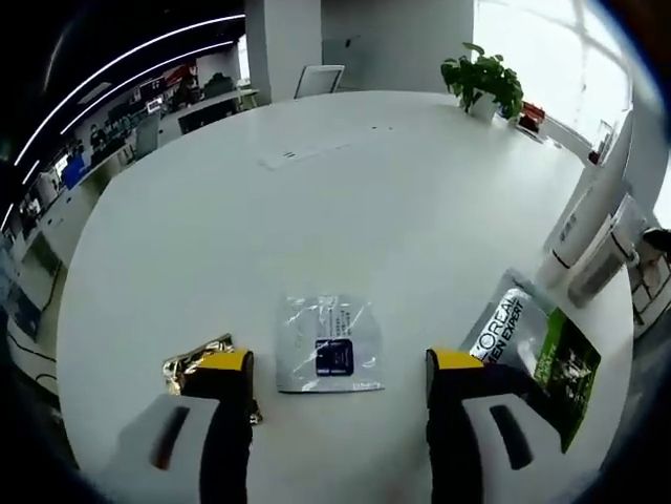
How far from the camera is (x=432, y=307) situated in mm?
142

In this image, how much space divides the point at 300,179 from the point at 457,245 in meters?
0.192

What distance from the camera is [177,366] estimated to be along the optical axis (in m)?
0.109

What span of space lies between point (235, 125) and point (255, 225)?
49.6cm

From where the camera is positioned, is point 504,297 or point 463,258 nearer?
point 504,297

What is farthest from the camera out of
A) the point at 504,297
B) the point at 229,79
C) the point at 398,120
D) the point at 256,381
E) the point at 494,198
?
the point at 229,79

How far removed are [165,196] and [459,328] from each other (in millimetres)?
410

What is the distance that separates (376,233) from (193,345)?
17.4cm

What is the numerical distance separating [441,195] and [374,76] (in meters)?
2.991

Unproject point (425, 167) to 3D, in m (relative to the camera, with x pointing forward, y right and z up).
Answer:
(0.281, 0.119, 0.117)

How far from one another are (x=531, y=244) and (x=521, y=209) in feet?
0.238

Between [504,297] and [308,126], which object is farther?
[308,126]

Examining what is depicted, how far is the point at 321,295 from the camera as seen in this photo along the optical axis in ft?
0.499

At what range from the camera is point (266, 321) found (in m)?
0.138

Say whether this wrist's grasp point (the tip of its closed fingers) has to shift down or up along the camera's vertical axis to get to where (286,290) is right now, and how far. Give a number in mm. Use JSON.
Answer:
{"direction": "up", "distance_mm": 22}

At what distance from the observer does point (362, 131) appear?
1.254 feet

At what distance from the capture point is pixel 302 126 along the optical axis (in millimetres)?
421

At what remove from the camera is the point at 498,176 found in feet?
0.920

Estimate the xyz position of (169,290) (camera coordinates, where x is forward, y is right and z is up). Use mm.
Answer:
(152, -153, -35)

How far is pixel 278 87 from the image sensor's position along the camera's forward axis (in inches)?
76.42

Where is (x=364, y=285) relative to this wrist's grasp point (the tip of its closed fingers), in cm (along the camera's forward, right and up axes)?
(3.3, 1.9, 2.6)

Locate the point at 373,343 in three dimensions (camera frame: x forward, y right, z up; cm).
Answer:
(12.7, 2.0, -5.7)

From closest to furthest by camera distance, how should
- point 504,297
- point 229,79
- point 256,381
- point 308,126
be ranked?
1. point 256,381
2. point 504,297
3. point 308,126
4. point 229,79

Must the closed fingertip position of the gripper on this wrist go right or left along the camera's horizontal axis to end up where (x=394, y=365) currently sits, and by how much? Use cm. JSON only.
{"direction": "right", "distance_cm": 3.5}

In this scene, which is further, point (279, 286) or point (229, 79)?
point (229, 79)

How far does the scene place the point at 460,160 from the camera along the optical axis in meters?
0.310

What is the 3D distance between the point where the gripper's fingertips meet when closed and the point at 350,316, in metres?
0.020
